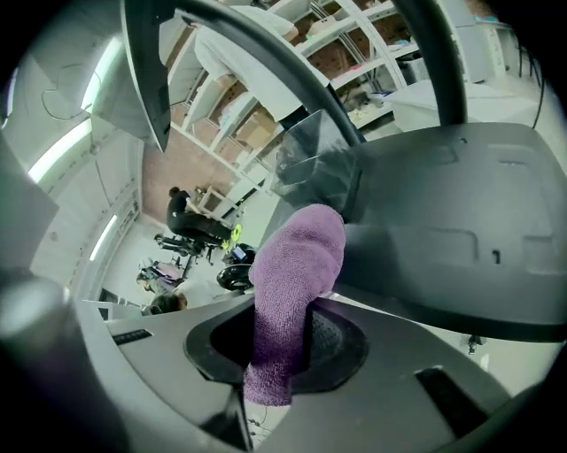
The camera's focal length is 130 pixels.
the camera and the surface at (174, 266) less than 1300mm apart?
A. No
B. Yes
A
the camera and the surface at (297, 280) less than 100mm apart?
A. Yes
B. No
A
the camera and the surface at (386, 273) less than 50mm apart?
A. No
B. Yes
A
